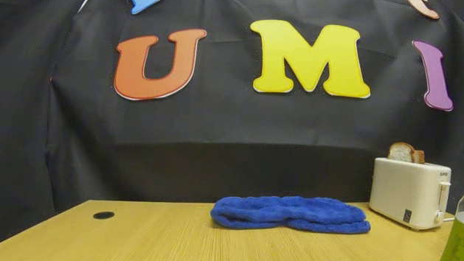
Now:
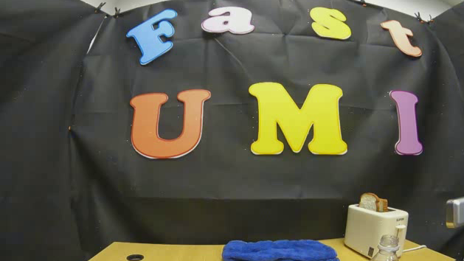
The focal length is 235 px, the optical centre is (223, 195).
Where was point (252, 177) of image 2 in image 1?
[254, 118]
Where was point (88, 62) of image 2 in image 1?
[78, 18]
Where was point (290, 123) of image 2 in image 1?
[300, 60]
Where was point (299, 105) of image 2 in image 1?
[311, 43]
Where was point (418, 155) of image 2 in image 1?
[449, 112]
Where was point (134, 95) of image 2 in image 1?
[122, 41]
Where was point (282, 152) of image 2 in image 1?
[292, 91]
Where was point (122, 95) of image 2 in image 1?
[109, 43]
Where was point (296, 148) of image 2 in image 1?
[309, 87]
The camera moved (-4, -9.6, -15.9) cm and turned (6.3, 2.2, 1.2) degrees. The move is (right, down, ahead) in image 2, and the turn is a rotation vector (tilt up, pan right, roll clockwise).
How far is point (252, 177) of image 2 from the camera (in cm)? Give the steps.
In image 1: (254, 118)
Lens distortion: too large to triangulate
Estimated depth ≈ 77.0 cm
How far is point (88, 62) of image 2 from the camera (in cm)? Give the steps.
In image 1: (78, 18)
Lens distortion: too large to triangulate
Estimated depth ≈ 79.3 cm
